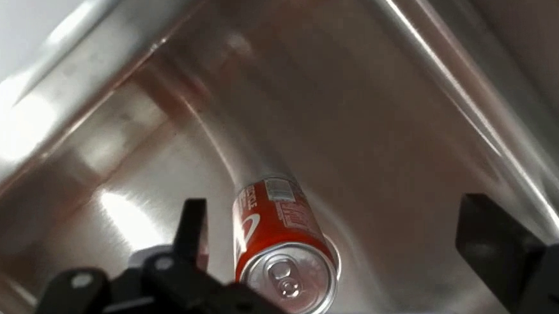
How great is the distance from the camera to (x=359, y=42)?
23.1 centimetres

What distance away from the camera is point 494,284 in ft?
0.47

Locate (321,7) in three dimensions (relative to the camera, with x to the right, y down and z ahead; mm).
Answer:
(19, -70, 223)

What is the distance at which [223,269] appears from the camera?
257 mm

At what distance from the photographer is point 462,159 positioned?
0.822ft

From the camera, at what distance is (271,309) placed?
0.301ft

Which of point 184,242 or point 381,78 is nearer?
point 184,242

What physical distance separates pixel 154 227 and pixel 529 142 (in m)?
0.20

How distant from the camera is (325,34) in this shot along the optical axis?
22.9 cm

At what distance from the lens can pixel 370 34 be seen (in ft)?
0.76

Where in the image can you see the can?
(279, 218)

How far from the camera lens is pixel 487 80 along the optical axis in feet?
0.77

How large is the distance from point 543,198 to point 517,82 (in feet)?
0.22

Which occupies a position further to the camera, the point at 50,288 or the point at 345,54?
the point at 345,54

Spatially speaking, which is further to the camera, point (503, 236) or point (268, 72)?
point (268, 72)

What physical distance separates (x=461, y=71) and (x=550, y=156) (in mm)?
69

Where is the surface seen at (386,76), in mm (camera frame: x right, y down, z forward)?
(52, -39, 237)

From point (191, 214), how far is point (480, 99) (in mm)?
165
